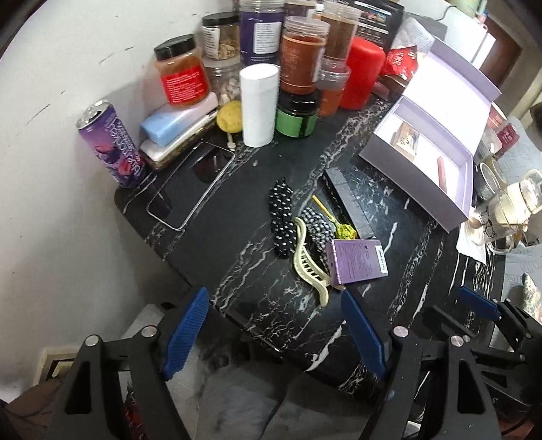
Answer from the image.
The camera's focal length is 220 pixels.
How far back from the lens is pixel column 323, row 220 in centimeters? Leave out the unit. 25.7
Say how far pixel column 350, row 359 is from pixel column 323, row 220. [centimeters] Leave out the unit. 17.9
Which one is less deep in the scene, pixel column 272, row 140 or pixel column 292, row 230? pixel column 292, row 230
